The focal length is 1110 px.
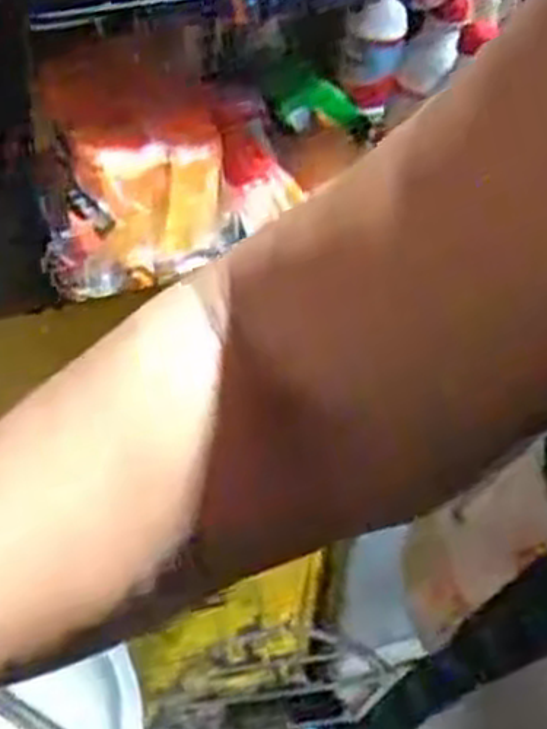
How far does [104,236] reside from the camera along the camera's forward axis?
23.87 inches

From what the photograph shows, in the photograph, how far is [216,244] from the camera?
0.651 metres

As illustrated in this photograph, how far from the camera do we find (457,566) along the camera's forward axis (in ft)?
1.019

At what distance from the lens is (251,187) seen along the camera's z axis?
66.4 cm

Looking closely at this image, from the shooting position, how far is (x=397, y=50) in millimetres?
754

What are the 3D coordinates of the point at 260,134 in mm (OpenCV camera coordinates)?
(-9, -163, 776)

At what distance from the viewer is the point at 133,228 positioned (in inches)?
24.41

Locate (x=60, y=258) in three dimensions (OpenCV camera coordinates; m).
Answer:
(-0.116, -0.058, 0.598)

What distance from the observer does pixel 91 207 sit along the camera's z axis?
603 millimetres

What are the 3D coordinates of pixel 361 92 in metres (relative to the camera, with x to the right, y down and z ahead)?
(0.063, -0.194, 0.781)

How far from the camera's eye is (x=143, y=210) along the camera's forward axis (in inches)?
24.36

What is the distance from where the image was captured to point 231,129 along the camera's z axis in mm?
773
